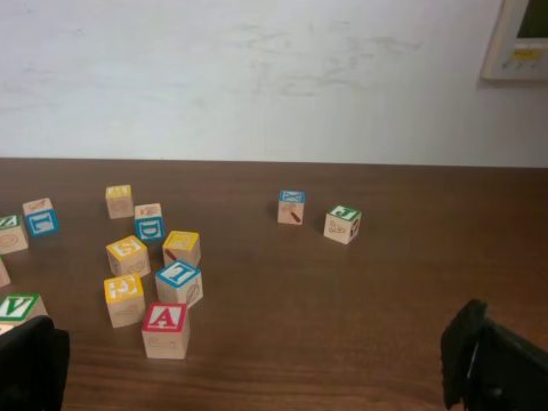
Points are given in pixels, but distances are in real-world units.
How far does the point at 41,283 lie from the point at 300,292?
0.256m

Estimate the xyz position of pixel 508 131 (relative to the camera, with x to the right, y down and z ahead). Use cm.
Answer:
(37.2, -11.8, 62.6)

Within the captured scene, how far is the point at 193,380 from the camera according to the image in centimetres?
27.0

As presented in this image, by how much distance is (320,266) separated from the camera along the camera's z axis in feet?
1.302

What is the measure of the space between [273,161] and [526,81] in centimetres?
39.5

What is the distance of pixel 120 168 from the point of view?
1.929 feet

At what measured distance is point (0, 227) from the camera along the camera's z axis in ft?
1.218

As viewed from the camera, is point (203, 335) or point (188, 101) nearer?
point (203, 335)

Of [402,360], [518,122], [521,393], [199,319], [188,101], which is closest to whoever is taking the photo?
[521,393]

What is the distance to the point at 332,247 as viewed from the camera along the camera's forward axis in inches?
16.83

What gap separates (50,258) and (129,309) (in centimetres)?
14.7

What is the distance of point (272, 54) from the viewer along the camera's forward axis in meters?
0.548

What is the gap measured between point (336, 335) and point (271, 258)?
11.4cm

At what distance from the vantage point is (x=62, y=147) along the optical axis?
60.5 cm

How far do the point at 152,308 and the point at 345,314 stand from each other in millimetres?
168

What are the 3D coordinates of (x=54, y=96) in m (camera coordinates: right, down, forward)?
(-0.353, -0.176, 0.560)

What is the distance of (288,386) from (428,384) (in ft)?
0.341

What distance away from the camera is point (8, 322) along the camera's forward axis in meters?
0.265

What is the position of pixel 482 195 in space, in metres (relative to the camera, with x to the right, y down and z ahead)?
(0.296, -0.014, 0.559)

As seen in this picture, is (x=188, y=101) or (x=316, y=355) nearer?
(x=316, y=355)

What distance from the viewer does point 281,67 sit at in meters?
0.559

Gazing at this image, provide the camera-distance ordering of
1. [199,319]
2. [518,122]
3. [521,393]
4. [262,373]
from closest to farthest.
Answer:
[521,393] → [262,373] → [199,319] → [518,122]

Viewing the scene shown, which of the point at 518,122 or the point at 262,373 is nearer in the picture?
the point at 262,373
